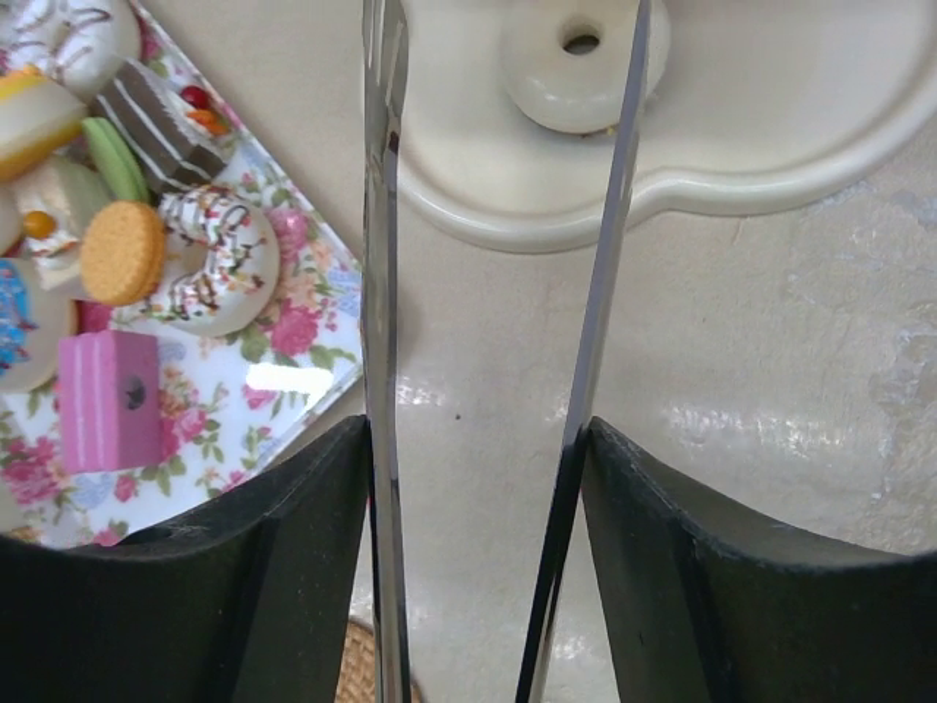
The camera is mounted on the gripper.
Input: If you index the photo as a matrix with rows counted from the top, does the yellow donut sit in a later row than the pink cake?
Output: No.
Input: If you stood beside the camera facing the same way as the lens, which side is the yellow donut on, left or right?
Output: Left.
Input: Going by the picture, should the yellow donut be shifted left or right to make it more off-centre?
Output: Left.
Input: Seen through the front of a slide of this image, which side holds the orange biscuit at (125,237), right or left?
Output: Left.
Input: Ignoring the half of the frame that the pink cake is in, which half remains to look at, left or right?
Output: Right.
